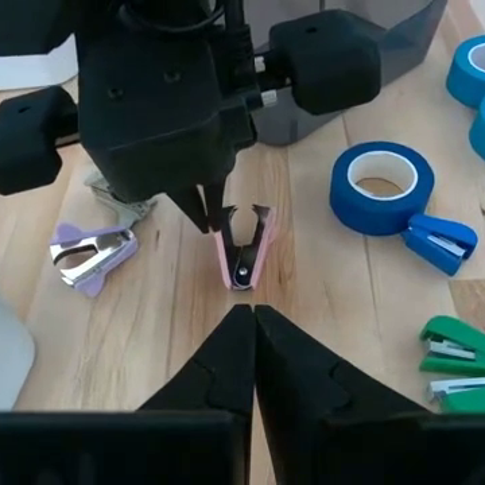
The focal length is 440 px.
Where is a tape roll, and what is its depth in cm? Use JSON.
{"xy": [375, 214], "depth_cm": 26.6}
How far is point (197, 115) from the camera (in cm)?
13.6
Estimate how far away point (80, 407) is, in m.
0.245
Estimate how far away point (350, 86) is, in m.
0.186
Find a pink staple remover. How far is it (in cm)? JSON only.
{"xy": [243, 257], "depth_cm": 27.2}
